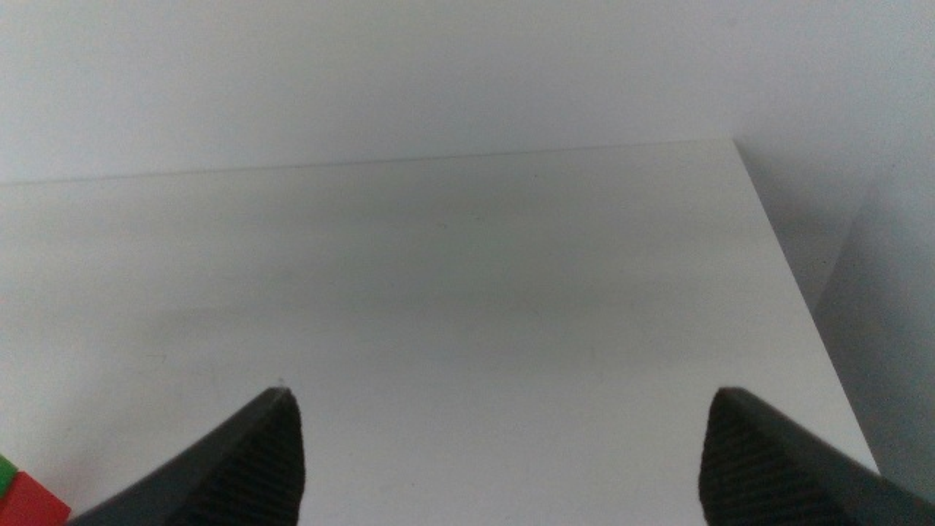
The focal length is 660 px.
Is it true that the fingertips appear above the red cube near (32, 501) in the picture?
yes
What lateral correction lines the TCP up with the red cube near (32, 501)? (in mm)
left by 241 millimeters
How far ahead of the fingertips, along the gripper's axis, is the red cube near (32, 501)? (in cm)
approx. 18.8 centimeters
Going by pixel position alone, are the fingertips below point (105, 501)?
no
